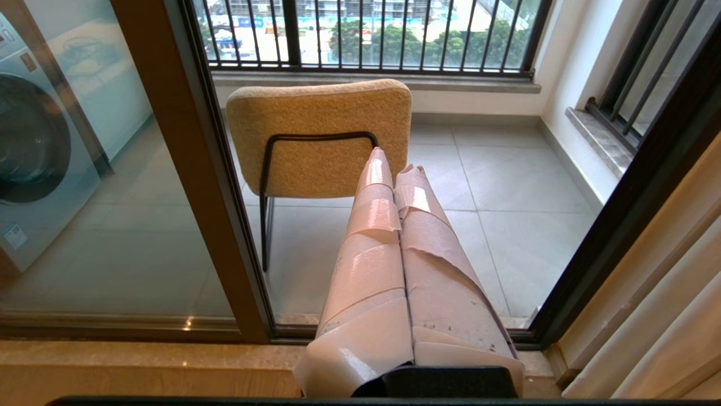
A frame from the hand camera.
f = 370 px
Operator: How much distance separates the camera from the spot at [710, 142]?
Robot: 625 millimeters
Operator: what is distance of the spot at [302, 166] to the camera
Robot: 1154 millimeters
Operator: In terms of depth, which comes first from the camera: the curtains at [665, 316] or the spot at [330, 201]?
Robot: the curtains at [665, 316]
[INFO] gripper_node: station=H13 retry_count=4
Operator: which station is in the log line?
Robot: Station H13
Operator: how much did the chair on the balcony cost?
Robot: Can't tell the chair's price from a photo.
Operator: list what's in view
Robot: A chair, a washing machine, a sliding glass door, railings, a curtain, a tiled floor and two gripper fingers wrapped in pale tape.
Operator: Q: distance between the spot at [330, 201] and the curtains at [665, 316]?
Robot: 1342 millimeters
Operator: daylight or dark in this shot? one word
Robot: Daylight
